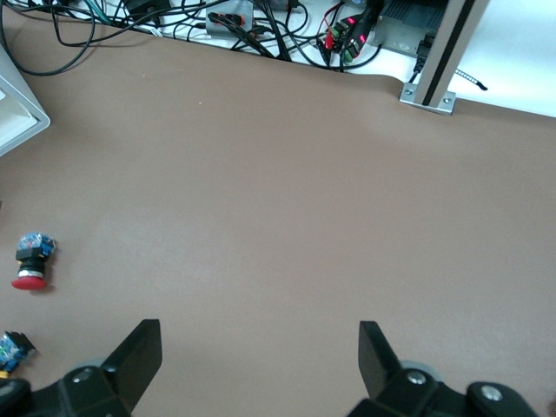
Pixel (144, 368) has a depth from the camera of 13.3 centimeters.
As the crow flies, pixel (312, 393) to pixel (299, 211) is 23.3 centimeters.
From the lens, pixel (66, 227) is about 51.5 centimeters away.
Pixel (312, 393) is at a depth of 39.2 centimeters.
